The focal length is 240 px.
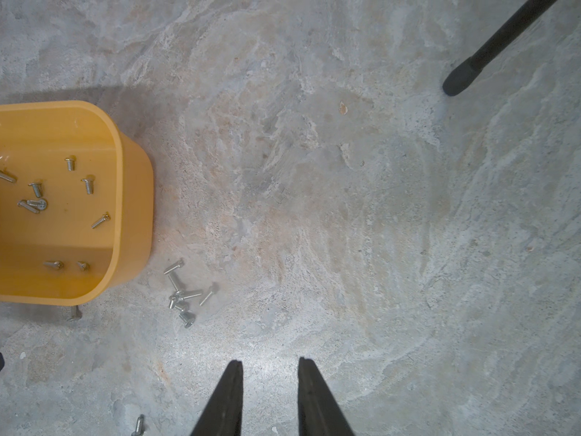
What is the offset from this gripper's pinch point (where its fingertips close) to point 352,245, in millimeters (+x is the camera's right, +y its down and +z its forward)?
(66, -30, 152)

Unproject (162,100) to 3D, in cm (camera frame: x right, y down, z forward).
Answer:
(-14.4, -12.2, 26.9)

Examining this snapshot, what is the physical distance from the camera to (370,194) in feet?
0.81

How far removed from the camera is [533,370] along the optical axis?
227 mm

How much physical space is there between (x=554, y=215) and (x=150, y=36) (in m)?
0.44

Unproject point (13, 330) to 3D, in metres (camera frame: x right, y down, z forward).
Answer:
(-0.338, 0.128, 0.264)

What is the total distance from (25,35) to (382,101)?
0.44 metres

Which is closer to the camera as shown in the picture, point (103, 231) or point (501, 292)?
point (501, 292)

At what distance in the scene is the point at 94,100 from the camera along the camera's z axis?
276mm

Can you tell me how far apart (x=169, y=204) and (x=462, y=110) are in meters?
0.30

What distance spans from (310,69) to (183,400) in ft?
1.14

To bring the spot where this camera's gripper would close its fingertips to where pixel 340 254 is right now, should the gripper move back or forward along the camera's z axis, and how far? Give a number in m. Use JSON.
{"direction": "forward", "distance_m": 0.152}

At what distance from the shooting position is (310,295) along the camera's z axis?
243 mm

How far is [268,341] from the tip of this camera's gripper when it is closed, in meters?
0.16

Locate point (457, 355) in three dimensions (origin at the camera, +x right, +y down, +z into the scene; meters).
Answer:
(0.151, 0.118, 0.231)

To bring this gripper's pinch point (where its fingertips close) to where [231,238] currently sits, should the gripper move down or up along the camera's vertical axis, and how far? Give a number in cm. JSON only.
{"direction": "up", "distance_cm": 3.4}

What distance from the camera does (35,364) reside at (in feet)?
0.85

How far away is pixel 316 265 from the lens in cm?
24.5

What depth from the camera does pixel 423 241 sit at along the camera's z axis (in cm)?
24.0

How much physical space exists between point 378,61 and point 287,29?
98 millimetres

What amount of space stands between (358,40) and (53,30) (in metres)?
0.36

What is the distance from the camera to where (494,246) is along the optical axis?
23.6 cm

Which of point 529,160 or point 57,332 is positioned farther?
point 57,332

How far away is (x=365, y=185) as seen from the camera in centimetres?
24.7
